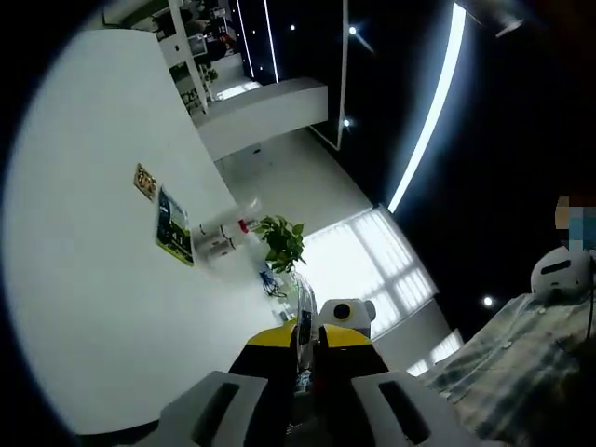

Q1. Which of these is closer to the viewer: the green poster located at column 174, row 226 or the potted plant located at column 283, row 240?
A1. The green poster

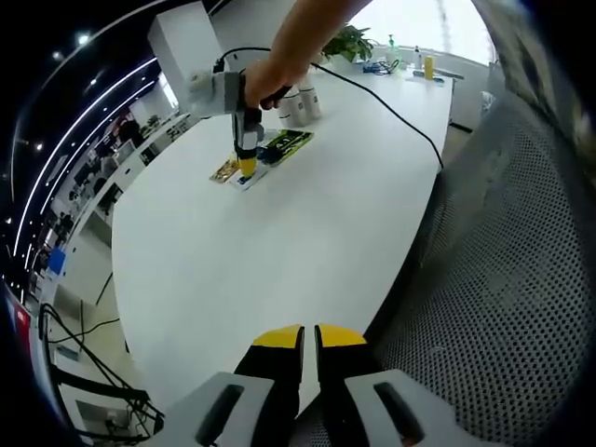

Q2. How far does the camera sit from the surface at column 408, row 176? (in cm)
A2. Around 24 cm

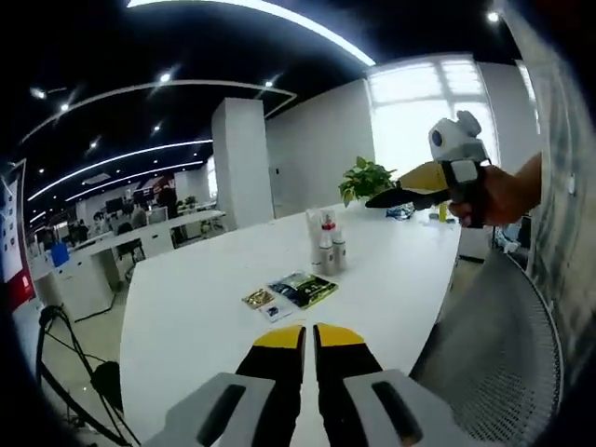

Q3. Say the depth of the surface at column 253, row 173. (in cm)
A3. Around 285 cm

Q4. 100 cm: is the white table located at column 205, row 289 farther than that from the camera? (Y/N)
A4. N

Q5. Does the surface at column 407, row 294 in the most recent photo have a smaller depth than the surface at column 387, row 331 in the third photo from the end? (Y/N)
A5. Y

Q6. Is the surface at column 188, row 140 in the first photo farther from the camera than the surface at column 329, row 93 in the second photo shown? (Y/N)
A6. Y

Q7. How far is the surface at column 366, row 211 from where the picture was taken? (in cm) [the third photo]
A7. Around 135 cm

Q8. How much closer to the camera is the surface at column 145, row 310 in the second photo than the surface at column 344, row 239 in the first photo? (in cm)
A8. 267 cm

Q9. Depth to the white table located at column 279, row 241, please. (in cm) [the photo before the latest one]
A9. Around 23 cm

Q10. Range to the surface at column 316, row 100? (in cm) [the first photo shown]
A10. Around 252 cm

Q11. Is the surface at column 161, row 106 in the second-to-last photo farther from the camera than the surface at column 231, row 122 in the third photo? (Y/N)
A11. Y

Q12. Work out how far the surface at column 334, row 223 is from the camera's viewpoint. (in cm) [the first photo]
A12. Around 297 cm

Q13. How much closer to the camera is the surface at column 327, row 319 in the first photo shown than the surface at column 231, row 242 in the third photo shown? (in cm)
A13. 70 cm

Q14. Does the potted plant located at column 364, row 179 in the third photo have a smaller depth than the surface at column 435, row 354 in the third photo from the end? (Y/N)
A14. Y

